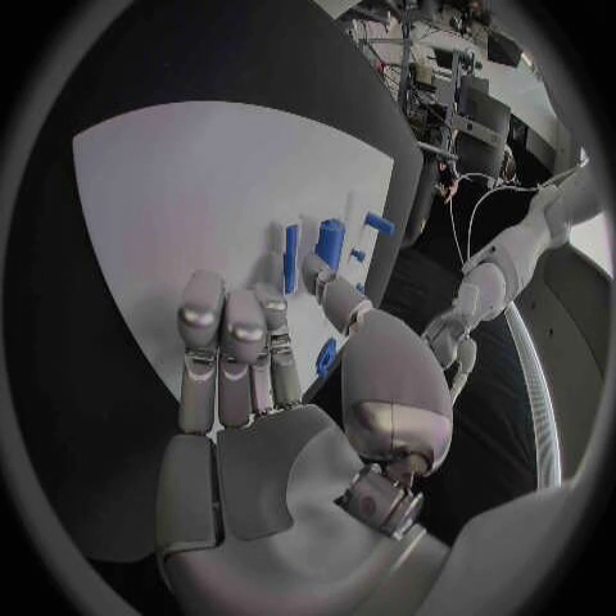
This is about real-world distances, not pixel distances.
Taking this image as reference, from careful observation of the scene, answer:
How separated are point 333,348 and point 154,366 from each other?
1.066ft

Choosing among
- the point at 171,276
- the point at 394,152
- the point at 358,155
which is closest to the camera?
the point at 171,276

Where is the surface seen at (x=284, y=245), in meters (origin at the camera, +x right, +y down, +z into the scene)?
(-0.019, -0.046, 0.159)

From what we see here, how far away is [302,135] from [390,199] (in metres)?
0.31

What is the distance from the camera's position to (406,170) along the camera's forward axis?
35.9cm

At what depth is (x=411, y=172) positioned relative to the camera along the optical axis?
403mm

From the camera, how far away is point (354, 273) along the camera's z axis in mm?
326

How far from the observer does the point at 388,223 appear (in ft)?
0.76

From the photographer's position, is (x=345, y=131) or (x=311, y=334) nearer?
(x=345, y=131)

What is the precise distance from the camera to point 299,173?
0.14 metres

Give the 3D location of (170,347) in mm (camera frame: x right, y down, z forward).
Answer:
(-103, 25, 107)

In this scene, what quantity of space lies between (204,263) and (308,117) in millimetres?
129

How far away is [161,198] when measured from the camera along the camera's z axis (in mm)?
69

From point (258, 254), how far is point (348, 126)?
156 millimetres

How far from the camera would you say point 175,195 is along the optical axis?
75mm

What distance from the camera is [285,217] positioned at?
0.15m

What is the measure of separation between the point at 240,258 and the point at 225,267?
1.4 centimetres

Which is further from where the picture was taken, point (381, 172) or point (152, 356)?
point (381, 172)

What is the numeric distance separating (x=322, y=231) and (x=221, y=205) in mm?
92

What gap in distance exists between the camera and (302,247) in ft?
0.58

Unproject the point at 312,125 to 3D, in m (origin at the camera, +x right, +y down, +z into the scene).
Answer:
(0.007, -0.128, 0.121)

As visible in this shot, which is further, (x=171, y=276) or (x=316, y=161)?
(x=316, y=161)

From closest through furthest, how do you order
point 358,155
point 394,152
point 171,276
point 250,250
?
point 171,276 < point 250,250 < point 358,155 < point 394,152
